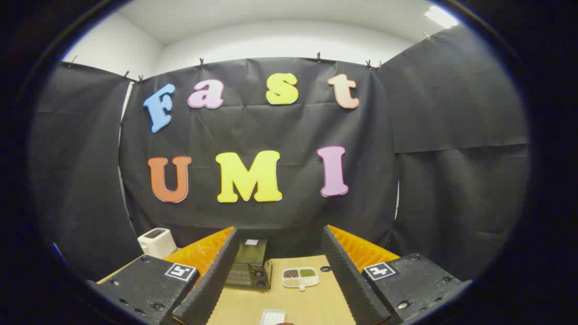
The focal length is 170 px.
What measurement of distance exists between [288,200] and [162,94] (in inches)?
46.00

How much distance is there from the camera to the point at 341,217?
0.882 metres

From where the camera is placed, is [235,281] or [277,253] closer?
[235,281]

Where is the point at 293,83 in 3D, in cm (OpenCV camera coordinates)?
(3.5, -55.5, 92.7)

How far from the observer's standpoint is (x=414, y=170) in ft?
2.500

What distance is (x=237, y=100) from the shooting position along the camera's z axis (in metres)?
0.898

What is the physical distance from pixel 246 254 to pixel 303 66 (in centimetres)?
123.1

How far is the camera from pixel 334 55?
96.4 centimetres

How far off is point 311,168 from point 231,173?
0.431m

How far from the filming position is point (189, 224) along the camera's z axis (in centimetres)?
79.6

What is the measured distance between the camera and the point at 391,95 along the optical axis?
873 millimetres

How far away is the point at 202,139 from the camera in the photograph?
0.863 metres

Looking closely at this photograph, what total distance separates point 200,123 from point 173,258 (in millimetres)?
969

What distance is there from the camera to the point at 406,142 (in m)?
0.812

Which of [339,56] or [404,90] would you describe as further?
[339,56]

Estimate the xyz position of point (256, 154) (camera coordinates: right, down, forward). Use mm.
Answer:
(-176, -52, 898)

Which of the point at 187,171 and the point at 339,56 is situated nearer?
the point at 187,171

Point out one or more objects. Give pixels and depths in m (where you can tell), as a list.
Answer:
- toaster oven [250,268]: 0.455 m
- table [319,307]
